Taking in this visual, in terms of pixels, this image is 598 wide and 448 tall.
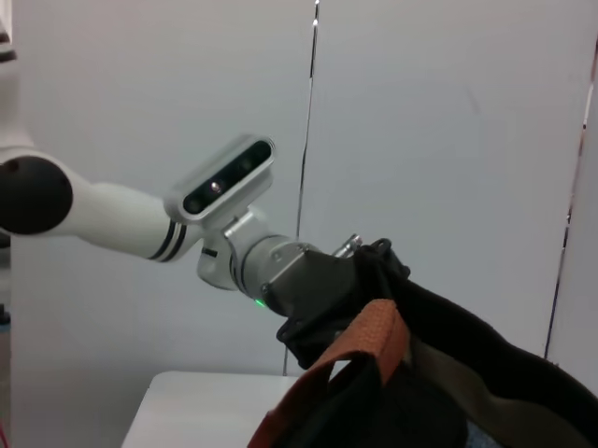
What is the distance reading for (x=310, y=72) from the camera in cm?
80.8

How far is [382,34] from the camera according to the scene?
0.808 meters

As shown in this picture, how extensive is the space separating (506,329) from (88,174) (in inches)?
26.44

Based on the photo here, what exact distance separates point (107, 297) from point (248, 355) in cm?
22.2

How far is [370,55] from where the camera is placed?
2.664ft

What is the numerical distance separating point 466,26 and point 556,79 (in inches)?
6.04

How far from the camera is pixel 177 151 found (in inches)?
32.02

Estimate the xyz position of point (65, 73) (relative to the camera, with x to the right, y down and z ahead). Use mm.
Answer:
(-328, -209, 784)

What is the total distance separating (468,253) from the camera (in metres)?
0.868

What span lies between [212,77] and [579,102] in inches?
21.00

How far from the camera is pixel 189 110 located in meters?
0.805

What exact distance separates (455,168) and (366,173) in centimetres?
13.3

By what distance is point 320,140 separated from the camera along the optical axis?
0.828m

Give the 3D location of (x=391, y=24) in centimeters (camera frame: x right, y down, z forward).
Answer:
(12.1, -28.5, 80.7)

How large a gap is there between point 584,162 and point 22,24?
0.818 metres

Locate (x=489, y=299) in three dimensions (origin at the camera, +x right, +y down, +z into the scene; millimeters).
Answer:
(285, 115, 882)

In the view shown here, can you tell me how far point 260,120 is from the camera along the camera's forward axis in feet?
2.672

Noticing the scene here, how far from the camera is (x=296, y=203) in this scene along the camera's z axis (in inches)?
33.06
